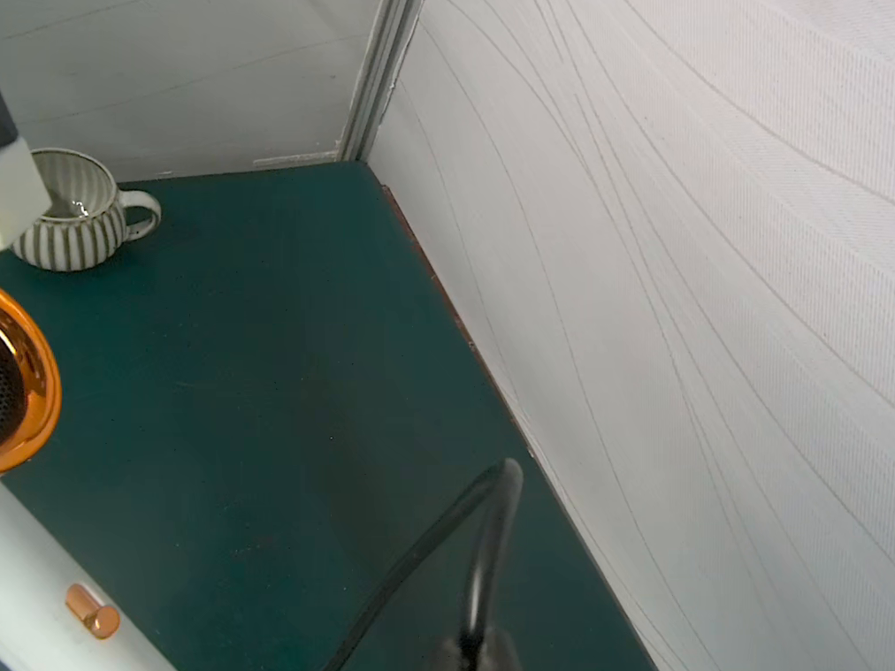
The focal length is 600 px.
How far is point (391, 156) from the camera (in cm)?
85.1
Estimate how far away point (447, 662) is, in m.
0.084
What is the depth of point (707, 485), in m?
0.553
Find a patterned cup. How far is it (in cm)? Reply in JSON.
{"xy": [80, 232], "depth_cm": 56.2}
